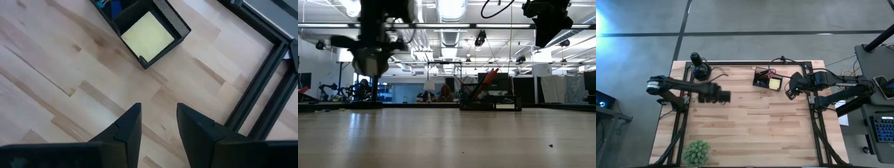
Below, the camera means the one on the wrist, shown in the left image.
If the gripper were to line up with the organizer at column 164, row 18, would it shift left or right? right
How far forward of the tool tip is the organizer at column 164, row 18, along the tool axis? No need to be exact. 25 centimeters
